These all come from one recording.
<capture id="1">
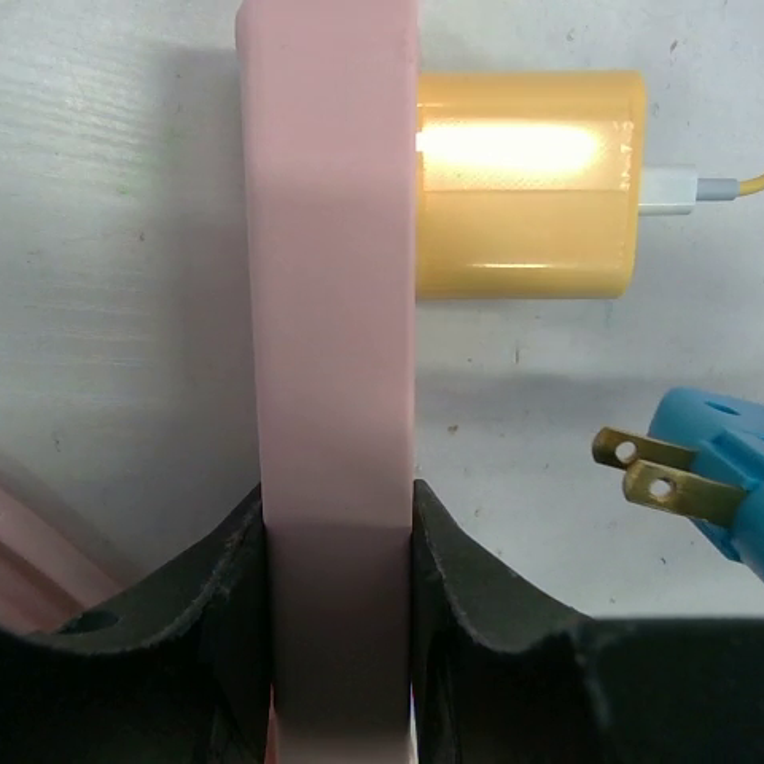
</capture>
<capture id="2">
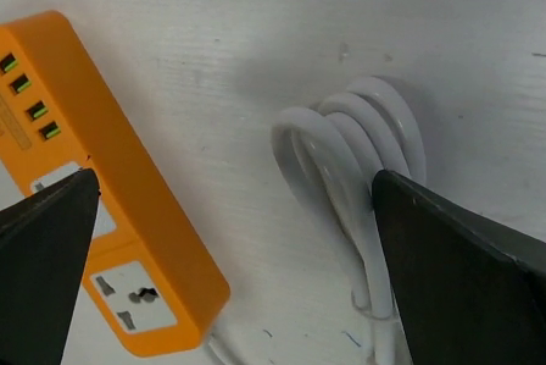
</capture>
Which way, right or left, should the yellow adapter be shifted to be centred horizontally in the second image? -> Right.
